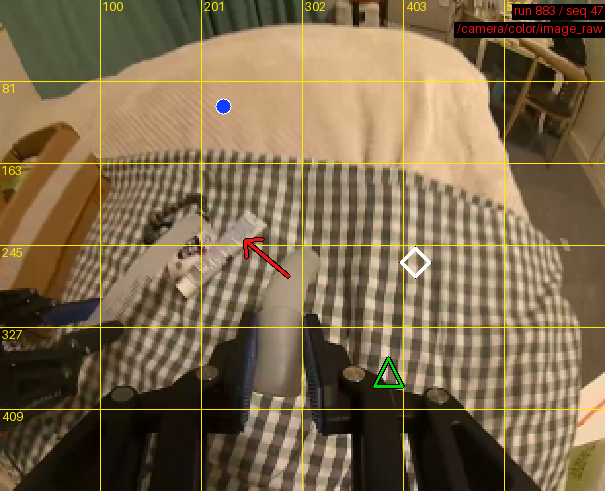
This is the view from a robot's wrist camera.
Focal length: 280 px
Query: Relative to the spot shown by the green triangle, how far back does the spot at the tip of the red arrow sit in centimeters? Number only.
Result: 6.6
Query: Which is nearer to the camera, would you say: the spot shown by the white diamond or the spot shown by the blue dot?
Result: spot shown by the white diamond
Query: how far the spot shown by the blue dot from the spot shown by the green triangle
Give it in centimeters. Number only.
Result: 39.9
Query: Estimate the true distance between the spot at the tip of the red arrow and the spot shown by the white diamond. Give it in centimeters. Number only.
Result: 17.6
